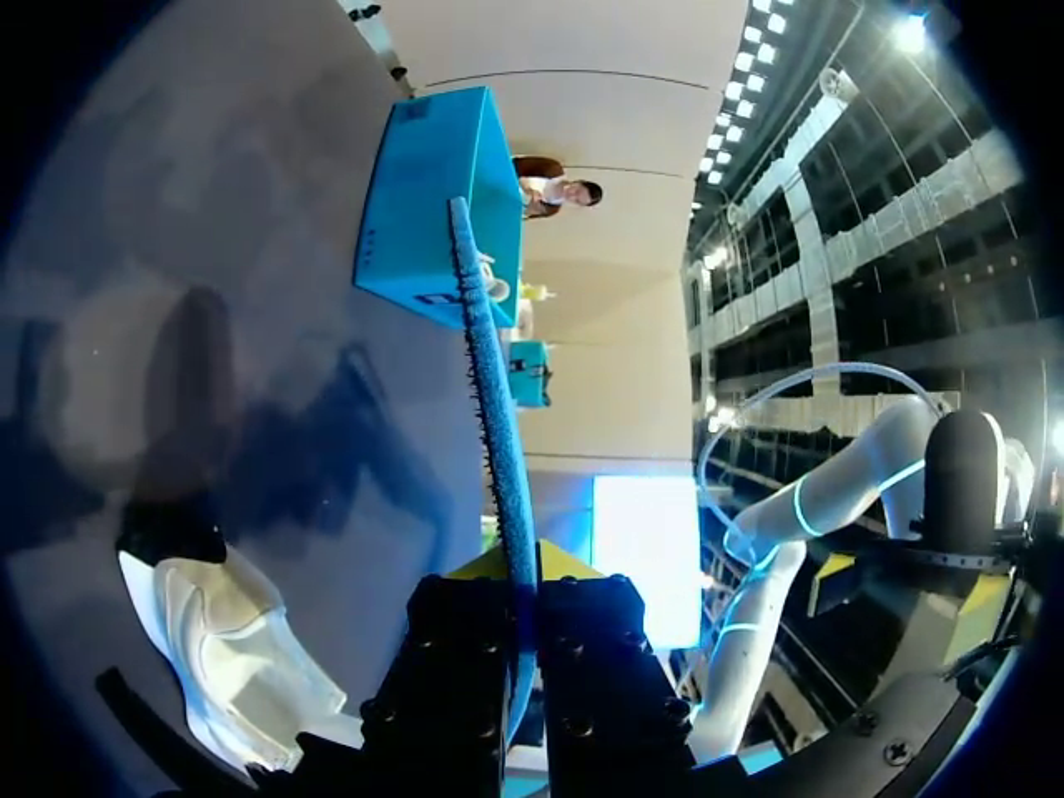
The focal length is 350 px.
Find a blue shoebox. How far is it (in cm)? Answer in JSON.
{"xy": [529, 373], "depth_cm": 174.2}
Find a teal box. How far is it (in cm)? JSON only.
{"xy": [444, 150], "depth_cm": 33.2}
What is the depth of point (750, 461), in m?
5.202
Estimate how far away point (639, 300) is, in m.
2.506
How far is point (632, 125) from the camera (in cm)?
152.5
